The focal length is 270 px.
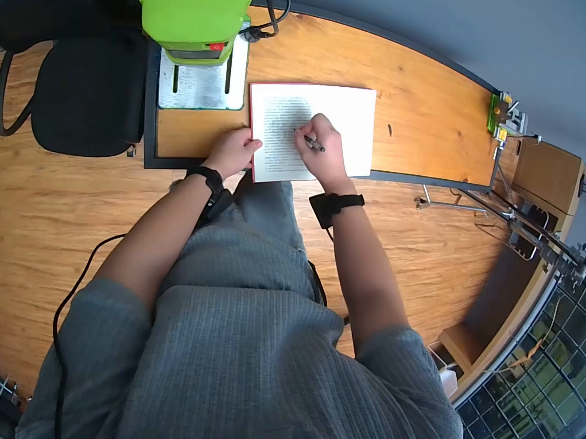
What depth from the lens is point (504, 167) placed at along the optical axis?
2.59 metres

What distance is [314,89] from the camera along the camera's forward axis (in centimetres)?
53.1

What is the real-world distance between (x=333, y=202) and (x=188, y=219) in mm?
255

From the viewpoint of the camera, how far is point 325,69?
53.7 centimetres

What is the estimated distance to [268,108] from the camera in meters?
0.53

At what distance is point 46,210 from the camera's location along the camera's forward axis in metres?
1.17

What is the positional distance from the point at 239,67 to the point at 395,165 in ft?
1.57

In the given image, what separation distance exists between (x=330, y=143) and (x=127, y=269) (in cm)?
38.3

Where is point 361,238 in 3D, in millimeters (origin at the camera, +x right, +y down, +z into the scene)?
(111, 31, 428)

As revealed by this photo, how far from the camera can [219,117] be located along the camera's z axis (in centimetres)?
52.2

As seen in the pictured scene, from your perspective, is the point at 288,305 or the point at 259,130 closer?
the point at 288,305

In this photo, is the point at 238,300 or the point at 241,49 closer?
the point at 238,300

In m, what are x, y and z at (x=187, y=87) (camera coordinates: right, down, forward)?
(-0.198, -0.255, 0.449)

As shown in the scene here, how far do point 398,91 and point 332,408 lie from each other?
27.14 inches

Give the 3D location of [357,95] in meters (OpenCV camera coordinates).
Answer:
(0.154, -0.280, 0.561)

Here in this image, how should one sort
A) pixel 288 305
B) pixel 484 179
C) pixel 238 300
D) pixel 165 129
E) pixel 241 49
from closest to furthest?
pixel 238 300 → pixel 288 305 → pixel 241 49 → pixel 165 129 → pixel 484 179

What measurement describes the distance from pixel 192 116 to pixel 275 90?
182mm

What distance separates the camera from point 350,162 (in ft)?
2.06

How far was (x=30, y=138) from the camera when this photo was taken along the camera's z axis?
912 mm

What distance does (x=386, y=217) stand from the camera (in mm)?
1903

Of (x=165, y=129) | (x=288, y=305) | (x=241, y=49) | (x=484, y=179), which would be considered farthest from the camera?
(x=484, y=179)

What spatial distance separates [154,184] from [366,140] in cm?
133.0
